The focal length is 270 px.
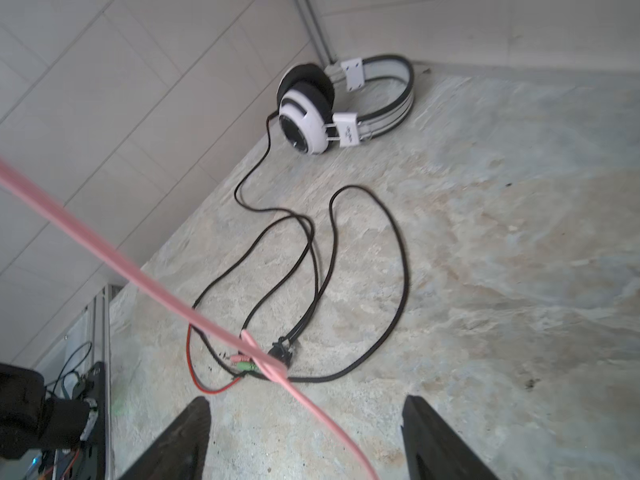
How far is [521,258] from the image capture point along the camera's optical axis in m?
0.249

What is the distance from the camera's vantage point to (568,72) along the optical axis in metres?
0.332

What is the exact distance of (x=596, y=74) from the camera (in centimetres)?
31.4

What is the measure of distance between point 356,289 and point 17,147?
619 millimetres

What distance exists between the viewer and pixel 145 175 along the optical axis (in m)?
0.574

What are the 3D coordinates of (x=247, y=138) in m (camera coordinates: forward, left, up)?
(0.660, 0.181, 0.226)

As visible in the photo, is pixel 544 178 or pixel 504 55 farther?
pixel 504 55

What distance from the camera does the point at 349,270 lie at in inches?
12.78

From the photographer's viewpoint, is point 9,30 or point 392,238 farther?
point 9,30

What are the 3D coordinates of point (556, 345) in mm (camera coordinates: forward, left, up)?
(207, -176, -74)

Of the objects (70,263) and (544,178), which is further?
(70,263)

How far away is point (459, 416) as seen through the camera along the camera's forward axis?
20.9 centimetres

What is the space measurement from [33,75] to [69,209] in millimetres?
218

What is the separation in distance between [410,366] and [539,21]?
394 millimetres

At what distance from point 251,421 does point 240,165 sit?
47.6cm

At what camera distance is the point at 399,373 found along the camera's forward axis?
24.2 centimetres

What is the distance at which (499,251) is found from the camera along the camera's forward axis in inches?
10.25

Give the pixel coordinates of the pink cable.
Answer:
[101,245]
